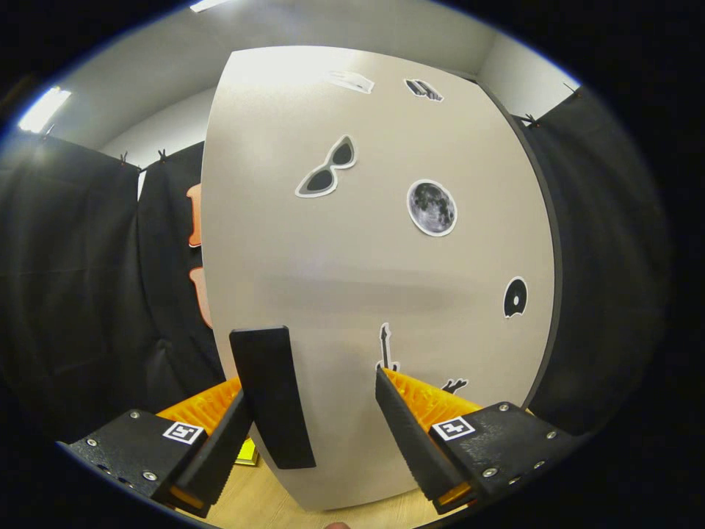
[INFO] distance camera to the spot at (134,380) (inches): 24
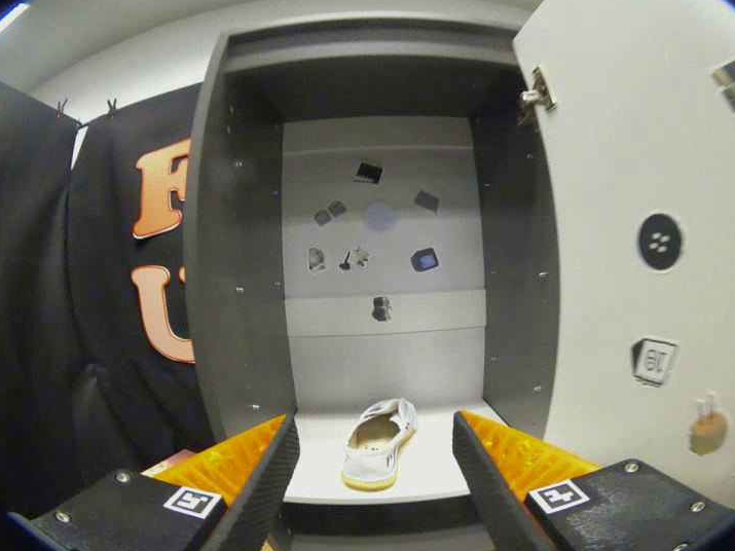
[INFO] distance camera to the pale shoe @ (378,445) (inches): 14
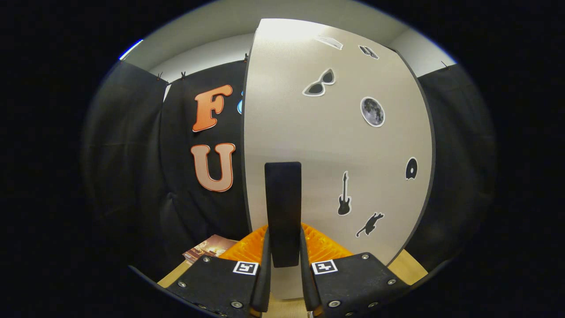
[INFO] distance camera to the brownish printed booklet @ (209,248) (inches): 18
